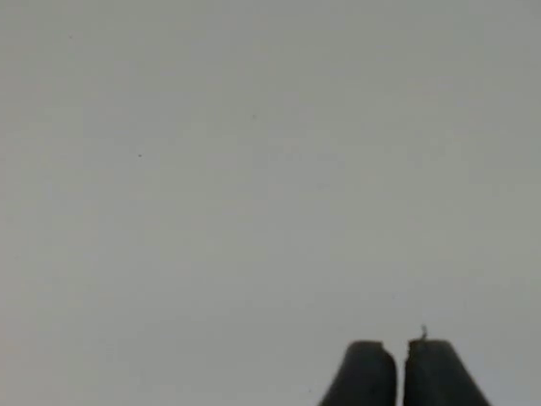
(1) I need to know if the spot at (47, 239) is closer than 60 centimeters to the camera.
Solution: Yes
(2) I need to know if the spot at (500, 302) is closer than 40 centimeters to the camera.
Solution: Yes
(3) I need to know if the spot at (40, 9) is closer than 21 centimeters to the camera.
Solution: No
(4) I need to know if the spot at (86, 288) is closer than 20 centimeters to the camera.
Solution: No
